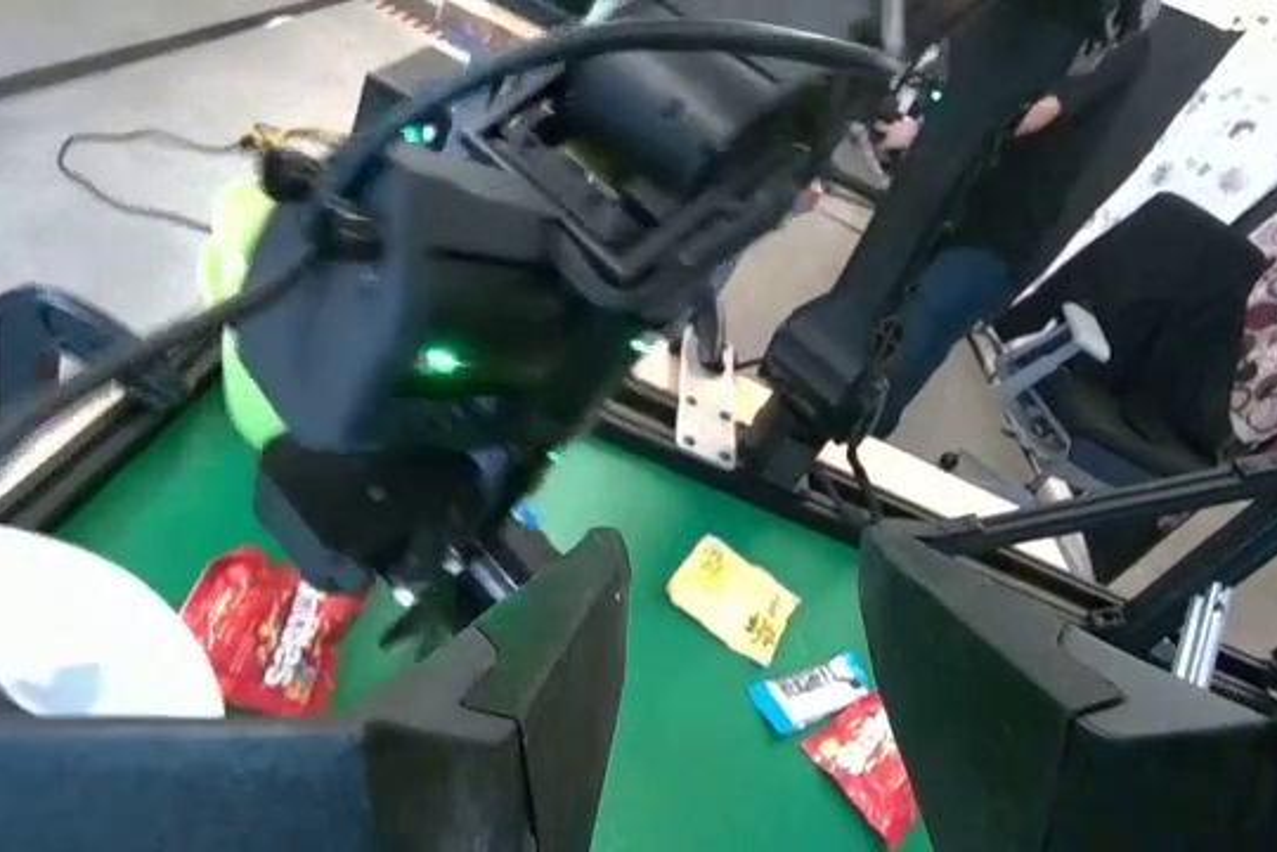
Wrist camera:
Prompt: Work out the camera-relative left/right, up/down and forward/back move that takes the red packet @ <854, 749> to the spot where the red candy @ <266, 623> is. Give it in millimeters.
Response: 287 left, 97 up and 98 back

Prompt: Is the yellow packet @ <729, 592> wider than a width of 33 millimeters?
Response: yes

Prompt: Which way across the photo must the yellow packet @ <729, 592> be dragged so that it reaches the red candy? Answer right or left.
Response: left

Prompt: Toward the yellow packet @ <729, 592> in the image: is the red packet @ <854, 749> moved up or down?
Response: up

